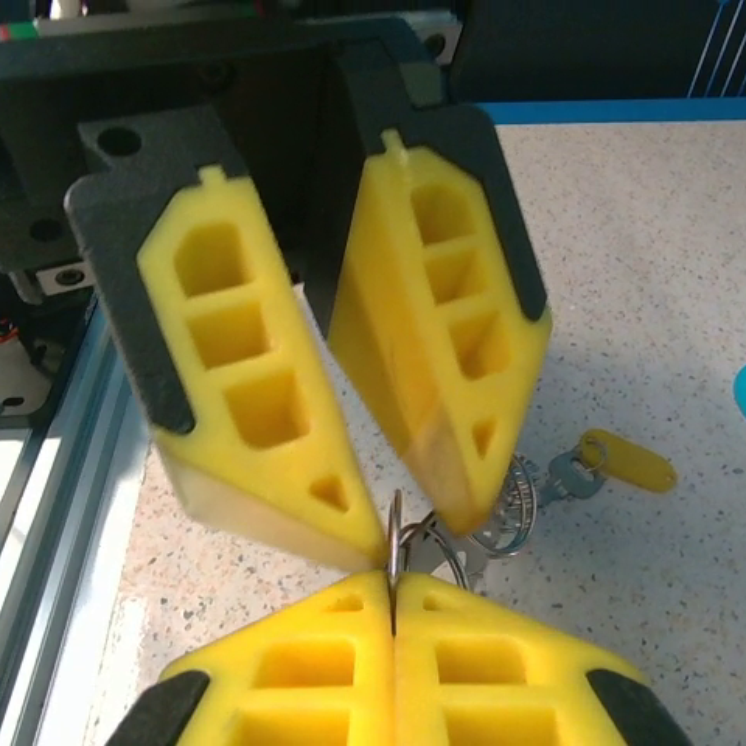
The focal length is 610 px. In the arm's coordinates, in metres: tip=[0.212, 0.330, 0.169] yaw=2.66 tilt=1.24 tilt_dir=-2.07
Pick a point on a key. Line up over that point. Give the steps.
Key: pixel (610, 454)
Where the gripper would land: (395, 605)
Gap right in the picture ≈ 0.116 m
Gap up in the picture ≈ 0.145 m
Picture right, in the arm's axes = (cos(yaw), sin(yaw)) = (cos(2.66), sin(2.66)) = (-0.886, 0.463)
Picture up, in the arm's axes = (-sin(yaw), cos(yaw)) = (-0.463, -0.886)
Move = gap right · picture right + gap up · picture up = 0.116 · (-0.886, 0.463) + 0.145 · (-0.463, -0.886) = (-0.170, -0.075) m
New position = tip + move = (0.212, 0.330) + (-0.170, -0.075) = (0.042, 0.255) m
Length of the move = √((-0.170)² + (-0.075)²) = 0.186 m
Lined up before moving (within 0.02 m)? 0.186 ≥ 0.02, so no
